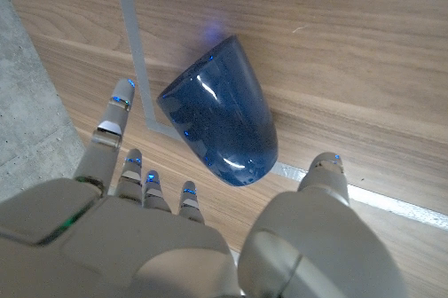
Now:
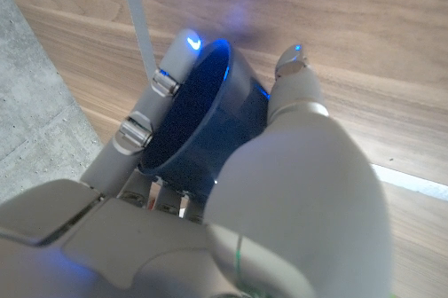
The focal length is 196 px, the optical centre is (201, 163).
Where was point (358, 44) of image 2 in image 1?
[321, 75]
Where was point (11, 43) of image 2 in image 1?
[17, 65]
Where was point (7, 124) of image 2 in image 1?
[0, 139]
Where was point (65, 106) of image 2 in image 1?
[60, 126]
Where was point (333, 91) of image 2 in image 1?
[305, 115]
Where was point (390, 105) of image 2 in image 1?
[354, 128]
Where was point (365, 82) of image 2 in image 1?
[331, 107]
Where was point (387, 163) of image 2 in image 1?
[360, 183]
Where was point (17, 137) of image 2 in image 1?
[8, 151]
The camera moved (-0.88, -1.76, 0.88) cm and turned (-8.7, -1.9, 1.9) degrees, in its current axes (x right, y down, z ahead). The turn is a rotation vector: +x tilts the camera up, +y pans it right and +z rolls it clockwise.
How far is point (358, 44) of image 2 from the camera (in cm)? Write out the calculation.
Match in image 1: (321, 75)
Lens distortion: small, but non-square pixels can throw off triangulation
Depth by eye ≈ 14.1 cm
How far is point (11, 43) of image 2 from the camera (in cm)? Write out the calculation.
Match in image 1: (17, 65)
Lens distortion: small, but non-square pixels can throw off triangulation
Depth by eye ≈ 29.0 cm
